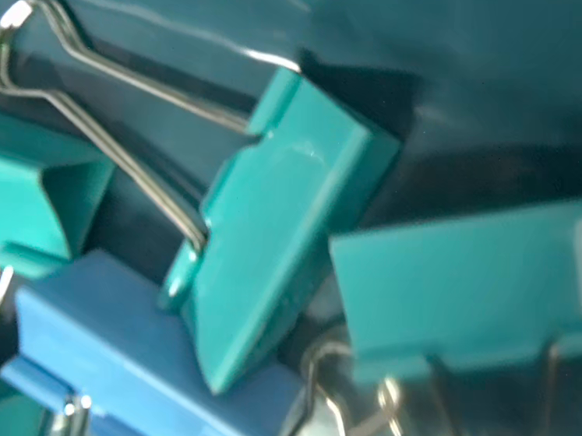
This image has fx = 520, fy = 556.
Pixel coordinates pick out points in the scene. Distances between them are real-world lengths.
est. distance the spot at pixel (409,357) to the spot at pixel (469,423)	2.4 centimeters
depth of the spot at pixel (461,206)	10.3 centimeters
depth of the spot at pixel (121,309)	11.5 centimeters
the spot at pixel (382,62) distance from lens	10.2 centimeters
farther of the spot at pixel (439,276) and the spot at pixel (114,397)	the spot at pixel (114,397)
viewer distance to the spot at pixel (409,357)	9.4 centimeters
